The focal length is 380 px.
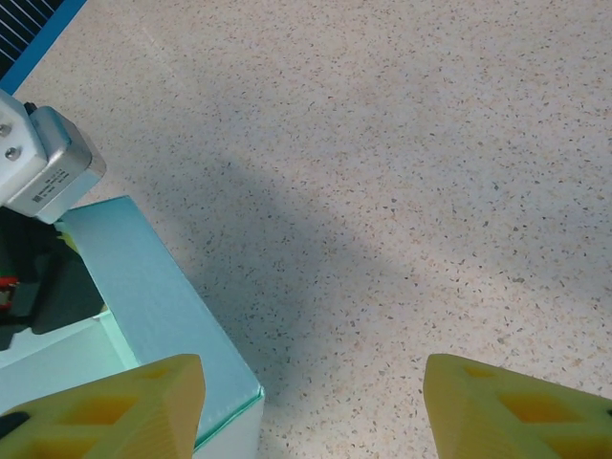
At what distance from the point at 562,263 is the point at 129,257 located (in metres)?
0.28

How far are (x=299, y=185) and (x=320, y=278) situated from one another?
0.09m

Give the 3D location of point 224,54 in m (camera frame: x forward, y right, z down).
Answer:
(0.447, -0.100, -0.215)

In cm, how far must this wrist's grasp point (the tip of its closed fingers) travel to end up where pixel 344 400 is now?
19.1

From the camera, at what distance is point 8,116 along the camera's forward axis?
6.61 inches

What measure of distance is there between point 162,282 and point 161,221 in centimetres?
20.7

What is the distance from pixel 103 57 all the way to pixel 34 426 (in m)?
0.59

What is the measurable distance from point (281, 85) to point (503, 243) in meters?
0.27

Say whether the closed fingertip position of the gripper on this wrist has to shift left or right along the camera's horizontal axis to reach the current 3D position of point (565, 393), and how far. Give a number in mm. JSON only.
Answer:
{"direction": "right", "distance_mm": 46}

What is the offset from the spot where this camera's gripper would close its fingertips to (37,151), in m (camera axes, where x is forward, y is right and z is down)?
(0.065, -0.116, -0.069)

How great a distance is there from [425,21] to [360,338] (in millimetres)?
316

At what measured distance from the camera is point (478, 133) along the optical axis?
0.31 meters

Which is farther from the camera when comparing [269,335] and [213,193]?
[213,193]

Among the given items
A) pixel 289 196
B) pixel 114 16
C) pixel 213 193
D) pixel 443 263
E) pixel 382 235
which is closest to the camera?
pixel 443 263

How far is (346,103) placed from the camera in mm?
363

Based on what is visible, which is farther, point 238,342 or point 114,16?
point 114,16

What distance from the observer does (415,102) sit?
34.0cm

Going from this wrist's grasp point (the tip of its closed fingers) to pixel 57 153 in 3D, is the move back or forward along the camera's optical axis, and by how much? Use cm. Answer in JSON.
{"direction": "forward", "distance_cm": 6.9}

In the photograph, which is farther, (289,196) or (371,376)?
(289,196)

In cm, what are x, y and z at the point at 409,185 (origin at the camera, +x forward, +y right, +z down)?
(31.0, 8.5, -3.9)

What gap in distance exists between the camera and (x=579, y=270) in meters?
0.25

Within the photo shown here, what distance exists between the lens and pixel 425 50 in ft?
1.18

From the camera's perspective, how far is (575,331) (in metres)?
0.24

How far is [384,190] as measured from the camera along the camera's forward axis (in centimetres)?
31.6

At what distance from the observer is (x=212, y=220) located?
14.07 inches

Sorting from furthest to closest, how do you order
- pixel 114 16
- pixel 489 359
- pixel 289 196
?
pixel 114 16
pixel 289 196
pixel 489 359

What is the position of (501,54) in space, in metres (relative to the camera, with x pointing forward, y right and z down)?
(0.332, 0.174, -0.160)
